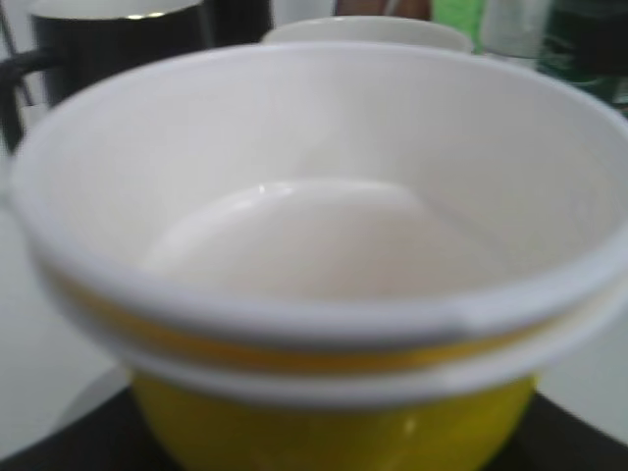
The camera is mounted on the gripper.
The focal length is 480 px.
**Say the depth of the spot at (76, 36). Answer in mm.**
208mm

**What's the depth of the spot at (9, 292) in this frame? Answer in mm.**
182mm

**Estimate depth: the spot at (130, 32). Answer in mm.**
211mm

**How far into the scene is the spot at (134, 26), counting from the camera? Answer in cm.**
21.0cm

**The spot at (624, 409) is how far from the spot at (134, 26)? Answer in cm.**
22.8cm

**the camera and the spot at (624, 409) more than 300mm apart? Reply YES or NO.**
NO

